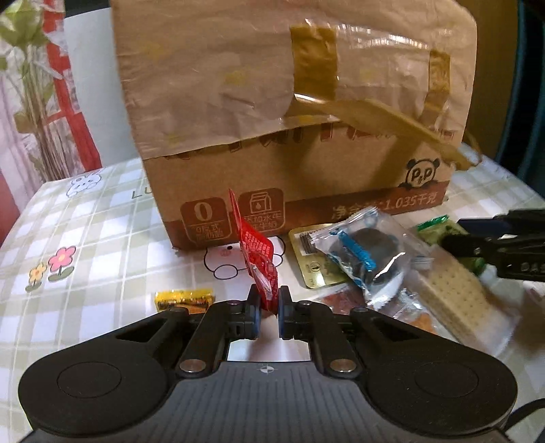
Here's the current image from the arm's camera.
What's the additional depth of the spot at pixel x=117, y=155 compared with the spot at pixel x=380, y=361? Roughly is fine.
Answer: Around 0.90 m deeper.
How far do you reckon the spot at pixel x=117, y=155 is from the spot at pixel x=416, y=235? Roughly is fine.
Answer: Roughly 1.15 m.
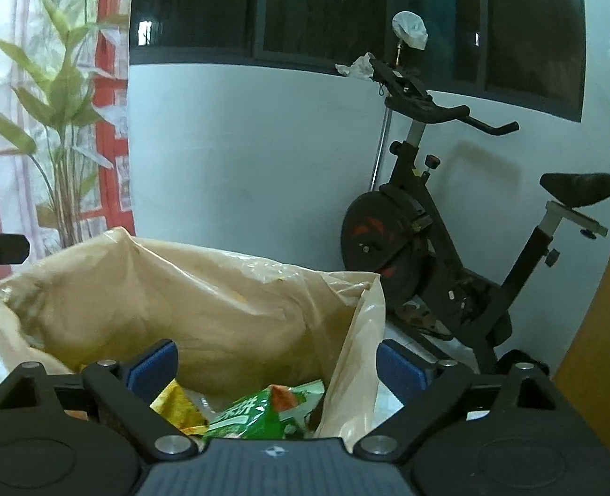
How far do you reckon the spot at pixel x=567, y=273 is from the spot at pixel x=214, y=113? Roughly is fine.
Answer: Roughly 1.34 m.
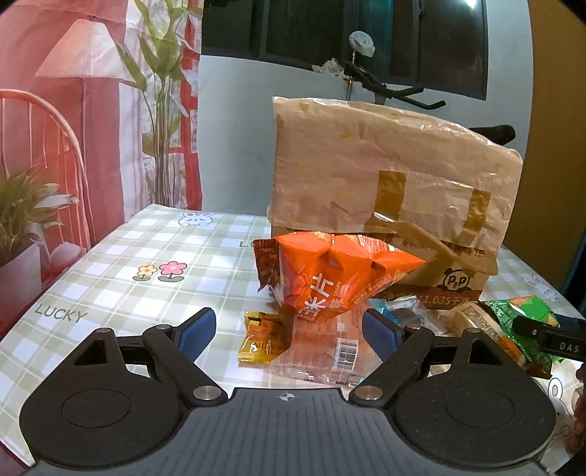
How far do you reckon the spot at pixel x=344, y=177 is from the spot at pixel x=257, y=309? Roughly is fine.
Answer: Roughly 0.18 m.
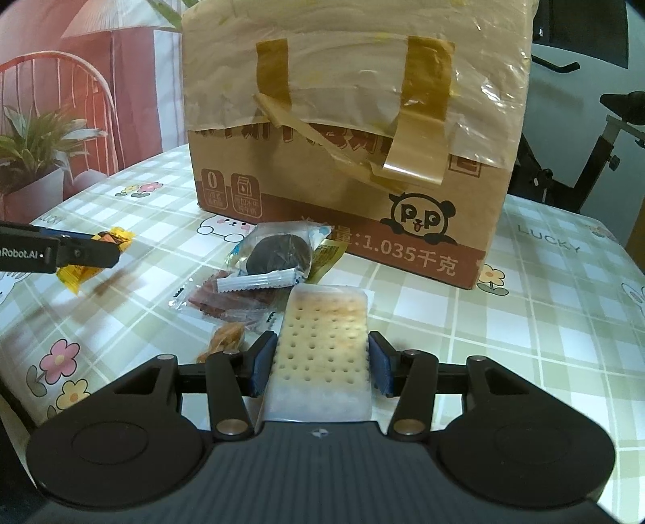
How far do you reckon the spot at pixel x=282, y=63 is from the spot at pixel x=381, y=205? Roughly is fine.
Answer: Roughly 0.13 m.
